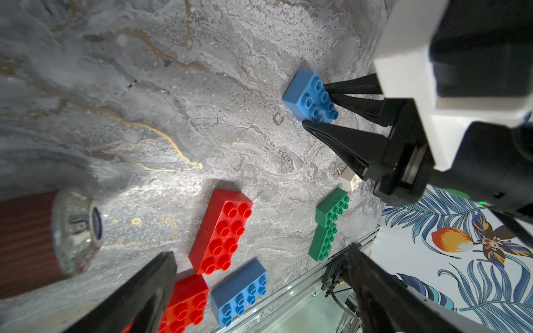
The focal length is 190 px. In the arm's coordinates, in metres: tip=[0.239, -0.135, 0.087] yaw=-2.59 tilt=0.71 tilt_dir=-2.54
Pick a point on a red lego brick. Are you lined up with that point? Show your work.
Red lego brick: pixel (228, 212)
Going straight down, the gripper lands at: (199, 192)
Gap right in the image ≈ 0.012 m
Gap up in the image ≈ -0.011 m
Image right, in the arm's axes = (cos(yaw), sin(yaw)) = (cos(-2.59), sin(-2.59)) = (-0.852, -0.524)
Image up, in the arm's axes = (-sin(yaw), cos(yaw)) = (0.524, -0.852)
Move = gap right * image right + gap up * image up = 0.012 * (-0.852, -0.524) + (-0.011) * (0.524, -0.852) = (-0.016, 0.003) m
Target = tip + move = (0.239, -0.135) + (-0.016, 0.003) = (0.223, -0.132) m
Distance to move = sqrt((-0.016)^2 + 0.003^2) = 0.016 m
Lined up (within 0.02 m)? 0.016 < 0.02, so yes
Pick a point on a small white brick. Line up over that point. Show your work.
Small white brick: pixel (350, 181)
Going straight down, the gripper lands at: (199, 192)
Gap right in the image ≈ 0.235 m
Gap up in the image ≈ -0.076 m (measured in the arm's xy plane; from this camera angle, the point appears above the landing spot)
Image right, in the arm's axes = (cos(yaw), sin(yaw)) = (cos(-2.59), sin(-2.59)) = (-0.852, -0.524)
Image up, in the arm's axes = (-sin(yaw), cos(yaw)) = (0.524, -0.852)
Move = gap right * image right + gap up * image up = 0.235 * (-0.852, -0.524) + (-0.076) * (0.524, -0.852) = (-0.240, -0.058) m
Target = tip + move = (0.239, -0.135) + (-0.240, -0.058) = (-0.001, -0.193) m
Distance to move = sqrt((-0.240)^2 + (-0.058)^2) = 0.247 m
Lined up to begin with (within 0.02 m)? 0.247 >= 0.02, so no
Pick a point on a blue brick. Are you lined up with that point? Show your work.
Blue brick: pixel (236, 295)
Going straight down, the gripper lands at: (199, 192)
Gap right in the image ≈ 0.016 m
Gap up in the image ≈ -0.126 m
Image right, in the arm's axes = (cos(yaw), sin(yaw)) = (cos(-2.59), sin(-2.59)) = (-0.852, -0.524)
Image up, in the arm's axes = (-sin(yaw), cos(yaw)) = (0.524, -0.852)
Move = gap right * image right + gap up * image up = 0.016 * (-0.852, -0.524) + (-0.126) * (0.524, -0.852) = (-0.080, 0.099) m
Target = tip + move = (0.239, -0.135) + (-0.080, 0.099) = (0.159, -0.036) m
Distance to move = sqrt((-0.080)^2 + 0.099^2) = 0.127 m
Lined up (within 0.02 m)? 0.127 >= 0.02, so no
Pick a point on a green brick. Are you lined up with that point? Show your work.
Green brick: pixel (332, 207)
Going straight down, the gripper lands at: (199, 192)
Gap right in the image ≈ 0.192 m
Gap up in the image ≈ -0.104 m
Image right, in the arm's axes = (cos(yaw), sin(yaw)) = (cos(-2.59), sin(-2.59)) = (-0.852, -0.524)
Image up, in the arm's axes = (-sin(yaw), cos(yaw)) = (0.524, -0.852)
Move = gap right * image right + gap up * image up = 0.192 * (-0.852, -0.524) + (-0.104) * (0.524, -0.852) = (-0.218, -0.012) m
Target = tip + move = (0.239, -0.135) + (-0.218, -0.012) = (0.021, -0.147) m
Distance to move = sqrt((-0.218)^2 + (-0.012)^2) = 0.218 m
Lined up (within 0.02 m)? 0.218 >= 0.02, so no
